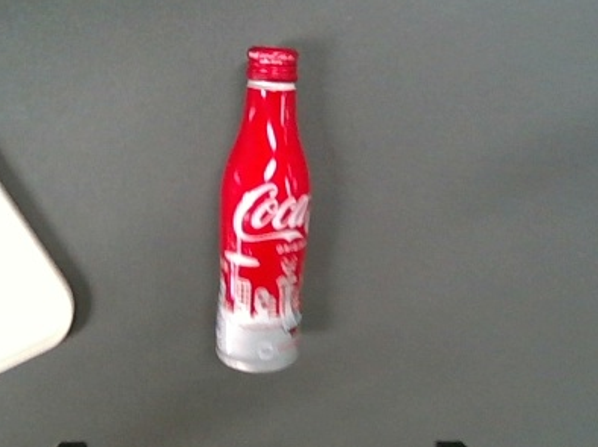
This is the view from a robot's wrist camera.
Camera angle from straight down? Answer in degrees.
16 degrees
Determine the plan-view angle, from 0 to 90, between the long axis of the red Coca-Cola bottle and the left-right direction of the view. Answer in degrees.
86 degrees
